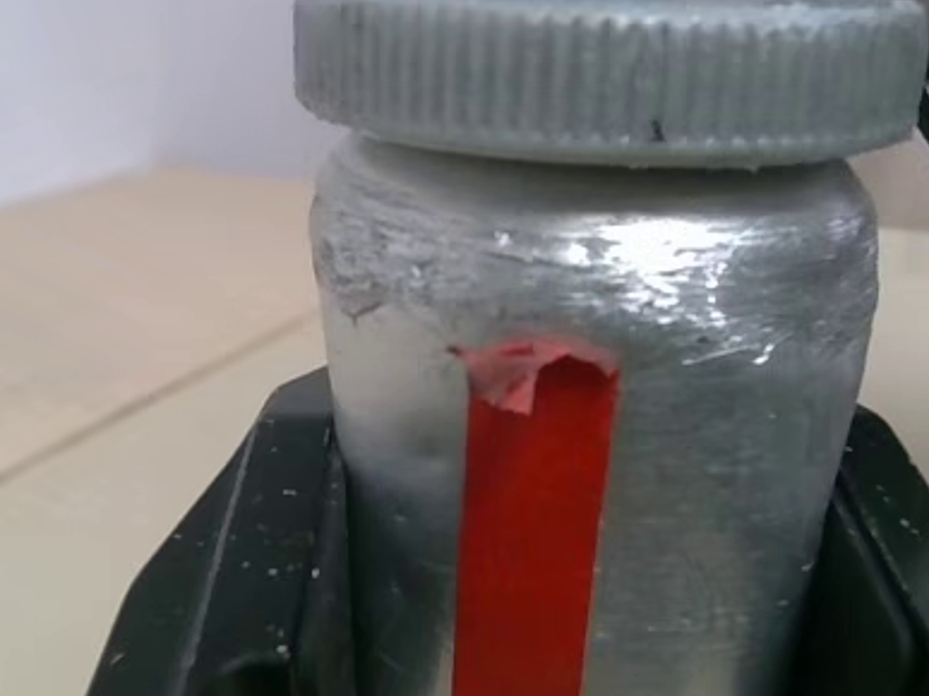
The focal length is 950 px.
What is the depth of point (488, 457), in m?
0.06
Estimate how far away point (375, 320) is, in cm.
6.4
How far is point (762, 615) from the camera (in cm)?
6.8
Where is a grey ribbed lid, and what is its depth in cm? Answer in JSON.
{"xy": [644, 73], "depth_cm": 5.6}
